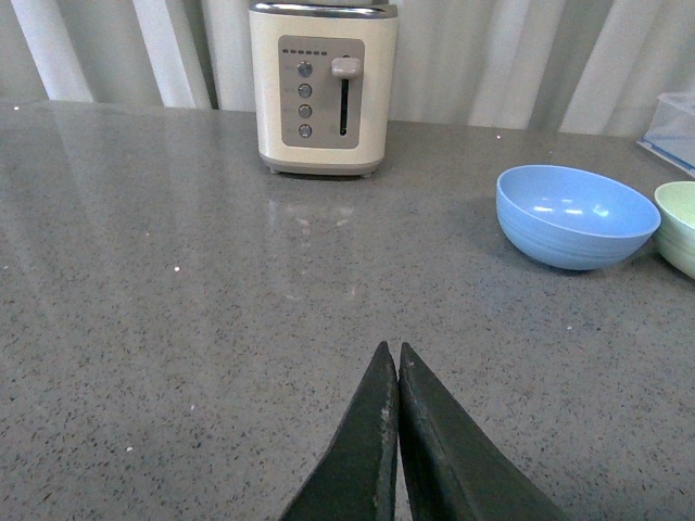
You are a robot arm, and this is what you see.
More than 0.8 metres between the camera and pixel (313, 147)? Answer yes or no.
no
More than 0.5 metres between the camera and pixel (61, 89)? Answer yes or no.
yes
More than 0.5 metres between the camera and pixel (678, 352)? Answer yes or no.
no
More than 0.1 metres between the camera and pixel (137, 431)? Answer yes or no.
yes
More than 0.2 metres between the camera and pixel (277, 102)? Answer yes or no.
yes
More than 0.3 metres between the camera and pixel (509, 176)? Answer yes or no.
yes
